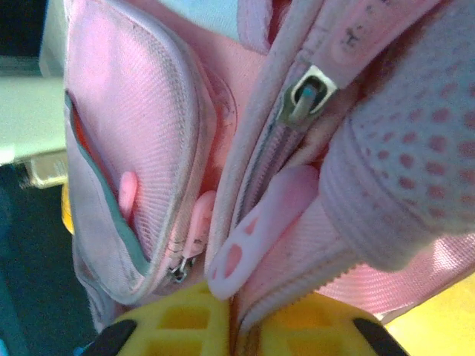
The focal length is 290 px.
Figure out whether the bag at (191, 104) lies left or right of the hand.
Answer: Left.
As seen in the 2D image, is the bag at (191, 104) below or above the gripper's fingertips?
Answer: Above.
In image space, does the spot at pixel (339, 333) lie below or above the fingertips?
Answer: Below.
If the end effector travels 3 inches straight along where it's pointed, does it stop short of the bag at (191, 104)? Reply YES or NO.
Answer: NO.
